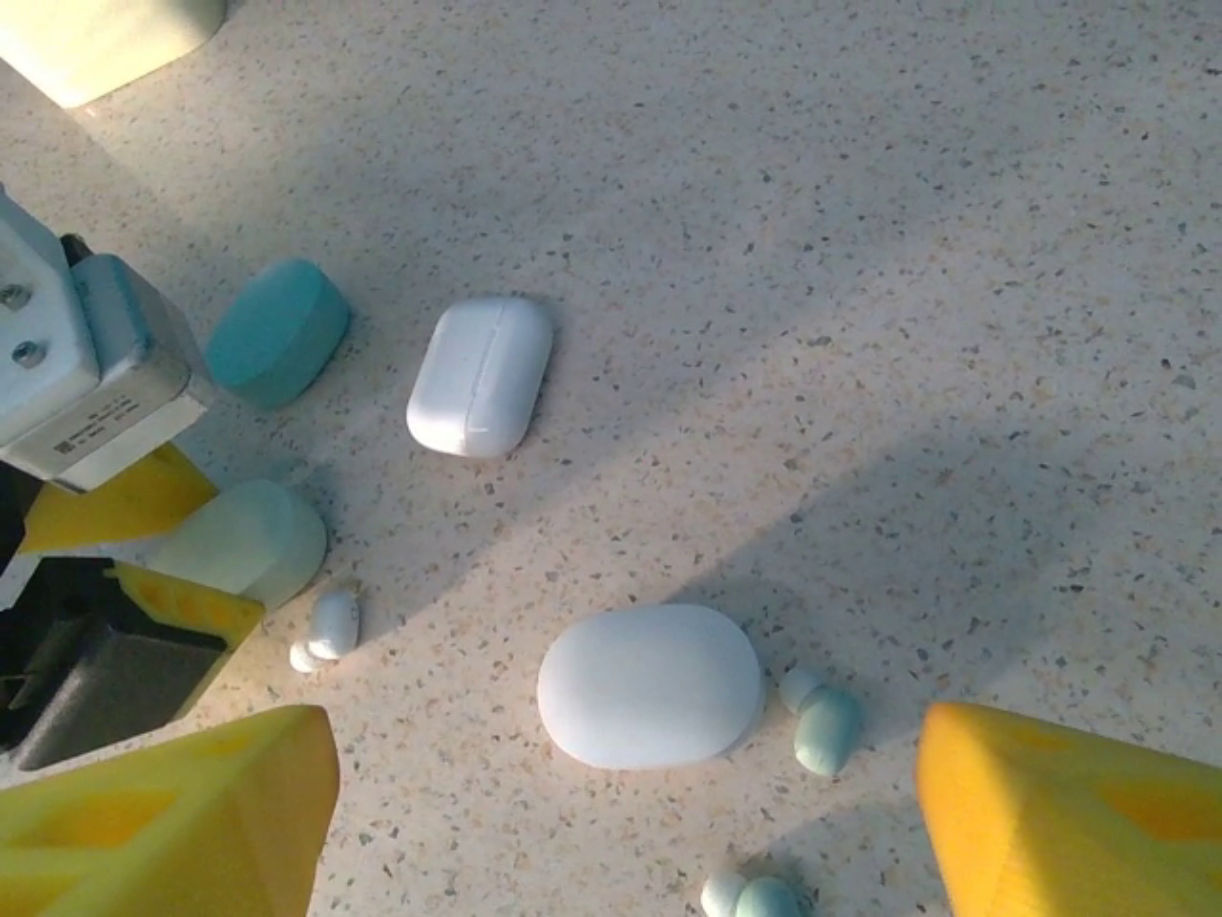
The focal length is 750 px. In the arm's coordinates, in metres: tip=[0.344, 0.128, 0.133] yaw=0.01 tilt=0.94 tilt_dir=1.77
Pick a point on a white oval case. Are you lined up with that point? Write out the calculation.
White oval case: pixel (650, 684)
Where the gripper would land if lowered straight down: (738, 788)
Gap right in the image ≈ -0.018 m
Gap up in the image ≈ 0.024 m
Image right, in the arm's axes = (cos(yaw), sin(yaw)) = (cos(0.01), sin(0.01)) = (1.000, 0.010)
Image up, in the arm's axes = (-sin(yaw), cos(yaw)) = (-0.010, 1.000)
Move = gap right × image right + gap up × image up = -0.018 × (1.000, 0.010) + 0.024 × (-0.010, 1.000) = (-0.018, 0.024) m
Goal = tip + move = (0.344, 0.128) + (-0.018, 0.024) = (0.326, 0.152) m
Length of the move = √((-0.018)² + 0.024²) = 0.030 m
Lined up (within 0.02 m)? 0.030 ≥ 0.02, so no
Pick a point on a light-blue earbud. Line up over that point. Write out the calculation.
Light-blue earbud: pixel (825, 726)
Where the gripper would land if lowered straight down: (738, 788)
Gap right in the image ≈ 0.024 m
Gap up in the image ≈ 0.014 m
Image right, in the arm's axes = (cos(yaw), sin(yaw)) = (cos(0.01), sin(0.01)) = (1.000, 0.010)
Image up, in the arm's axes = (-sin(yaw), cos(yaw)) = (-0.010, 1.000)
Move = gap right × image right + gap up × image up = 0.024 × (1.000, 0.010) + 0.014 × (-0.010, 1.000) = (0.024, 0.014) m
Goal = tip + move = (0.344, 0.128) + (0.024, 0.014) = (0.368, 0.142) m
Length of the move = √(0.024² + 0.014²) = 0.028 m
Lined up to begin with (within 0.02 m)? 0.028 ≥ 0.02, so no
